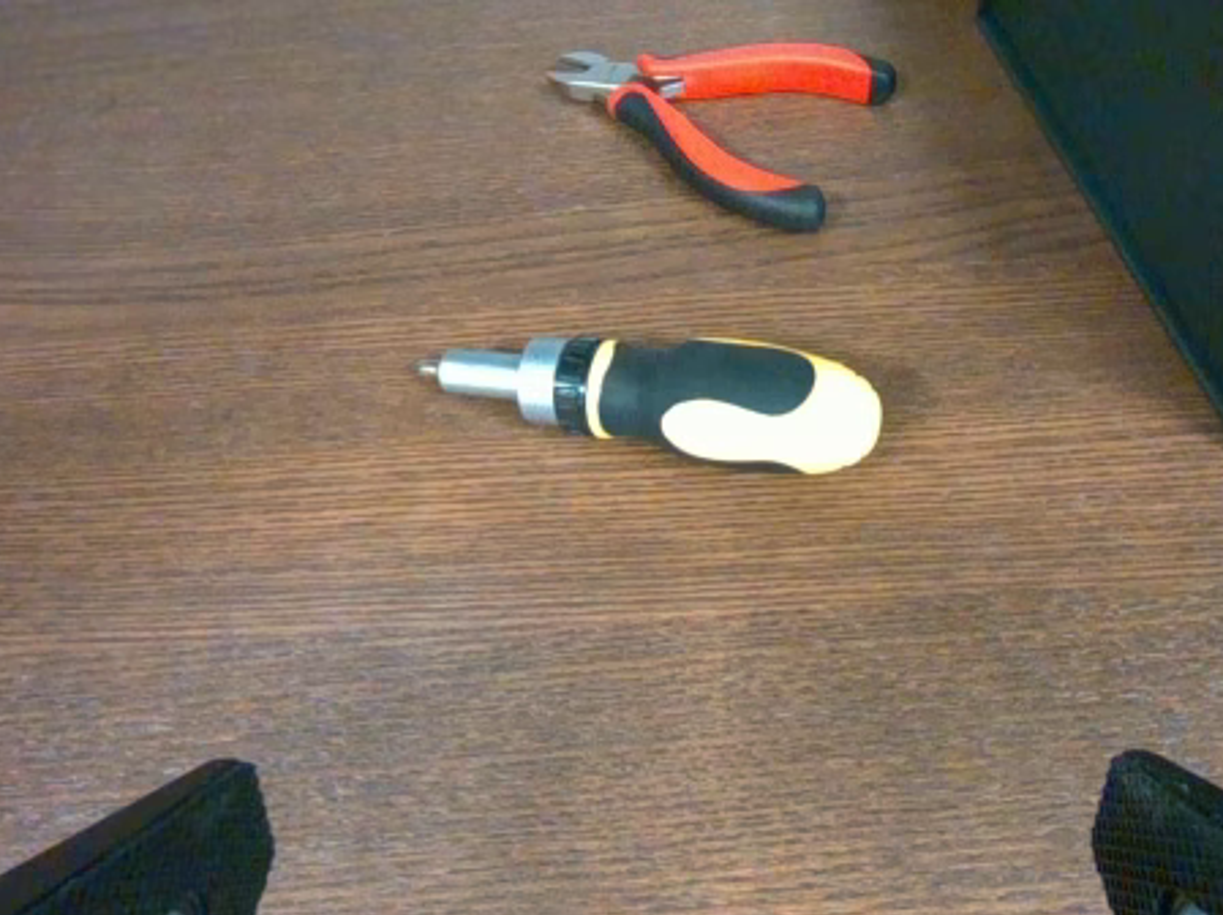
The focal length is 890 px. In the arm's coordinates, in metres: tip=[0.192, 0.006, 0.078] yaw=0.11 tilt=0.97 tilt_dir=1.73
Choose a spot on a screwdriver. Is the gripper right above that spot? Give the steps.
Screwdriver: pixel (744, 404)
Going straight down, the gripper lands at: (715, 890)
Error right in the image ≈ 0.009 m
Error up in the image ≈ 0.096 m
Image right, in the arm's axes = (cos(yaw), sin(yaw)) = (cos(0.11), sin(0.11)) = (0.994, 0.110)
Image up, in the arm's axes = (-sin(yaw), cos(yaw)) = (-0.110, 0.994)
Move = error right × image right + error up × image up = 0.009 × (0.994, 0.110) + 0.096 × (-0.110, 0.994) = (-0.002, 0.096) m
Goal = tip + move = (0.192, 0.006) + (-0.002, 0.096) = (0.190, 0.102) m
Length of the move = √((-0.002)² + 0.096²) = 0.096 m
Lined up (within 0.02 m)? 0.096 ≥ 0.02, so no
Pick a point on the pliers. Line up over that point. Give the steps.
Pliers: pixel (750, 69)
Going straight down, the gripper lands at: (715, 890)
Error right in the image ≈ 0.012 m
Error up in the image ≈ 0.237 m
Image right, in the arm's axes = (cos(yaw), sin(yaw)) = (cos(0.11), sin(0.11)) = (0.994, 0.110)
Image up, in the arm's axes = (-sin(yaw), cos(yaw)) = (-0.110, 0.994)
Move = error right × image right + error up × image up = 0.012 × (0.994, 0.110) + 0.237 × (-0.110, 0.994) = (-0.014, 0.237) m
Goal = tip + move = (0.192, 0.006) + (-0.014, 0.237) = (0.178, 0.243) m
Length of the move = √((-0.014)² + 0.237²) = 0.237 m
Lined up to begin with (within 0.02 m)? 0.237 ≥ 0.02, so no
